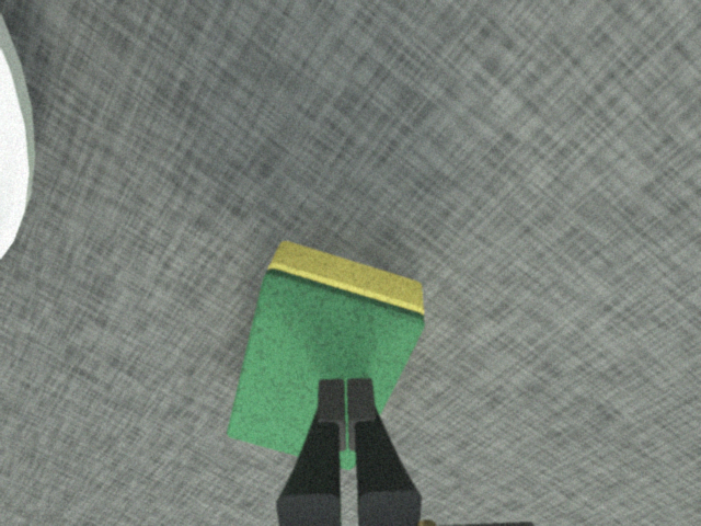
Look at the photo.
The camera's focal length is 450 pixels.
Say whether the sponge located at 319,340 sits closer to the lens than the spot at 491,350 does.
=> Yes
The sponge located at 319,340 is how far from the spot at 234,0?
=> 10.7 centimeters
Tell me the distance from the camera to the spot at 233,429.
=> 18.3 centimeters
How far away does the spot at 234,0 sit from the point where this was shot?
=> 12.8 centimeters
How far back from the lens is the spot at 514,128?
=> 13.8 centimeters
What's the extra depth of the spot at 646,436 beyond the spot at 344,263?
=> 3.7 centimeters
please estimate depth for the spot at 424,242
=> 16.1 centimeters
